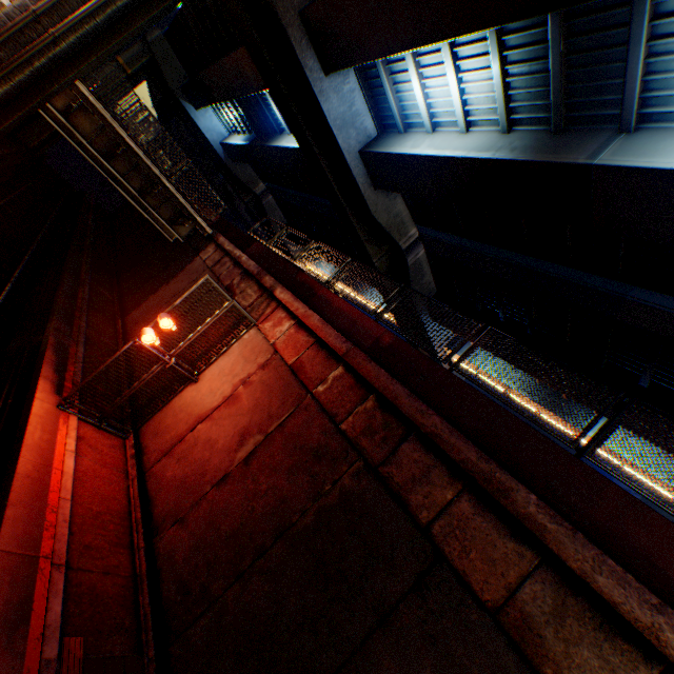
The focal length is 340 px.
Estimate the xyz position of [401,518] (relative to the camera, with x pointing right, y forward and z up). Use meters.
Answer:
(1.00, 5.23, -2.82)

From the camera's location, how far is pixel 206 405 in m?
9.17

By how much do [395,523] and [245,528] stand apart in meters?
2.97

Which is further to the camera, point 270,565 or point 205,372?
point 205,372

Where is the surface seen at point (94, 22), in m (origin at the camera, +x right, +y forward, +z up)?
(-7.62, 10.58, 9.87)

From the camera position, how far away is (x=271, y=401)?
810cm

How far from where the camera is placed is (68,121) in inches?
558

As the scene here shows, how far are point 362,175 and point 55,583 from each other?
695 inches

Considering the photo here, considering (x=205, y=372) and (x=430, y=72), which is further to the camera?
(x=430, y=72)

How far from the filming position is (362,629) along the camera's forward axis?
15.2 feet

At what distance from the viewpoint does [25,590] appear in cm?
498

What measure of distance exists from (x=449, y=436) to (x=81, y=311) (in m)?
14.7

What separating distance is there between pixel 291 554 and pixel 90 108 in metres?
16.8

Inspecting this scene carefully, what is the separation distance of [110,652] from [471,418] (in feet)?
22.5

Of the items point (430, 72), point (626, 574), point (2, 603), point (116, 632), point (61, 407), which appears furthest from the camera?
point (430, 72)

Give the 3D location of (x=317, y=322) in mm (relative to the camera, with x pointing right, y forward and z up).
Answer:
(-506, 8758, 369)

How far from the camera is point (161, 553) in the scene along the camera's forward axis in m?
6.94

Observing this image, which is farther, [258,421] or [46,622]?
[258,421]

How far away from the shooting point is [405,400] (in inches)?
244

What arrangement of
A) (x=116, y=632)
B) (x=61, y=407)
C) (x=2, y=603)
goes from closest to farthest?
(x=2, y=603) < (x=116, y=632) < (x=61, y=407)

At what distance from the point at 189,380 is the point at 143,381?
3.92 feet

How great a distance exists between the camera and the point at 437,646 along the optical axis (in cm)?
417

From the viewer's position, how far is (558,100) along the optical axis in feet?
30.3
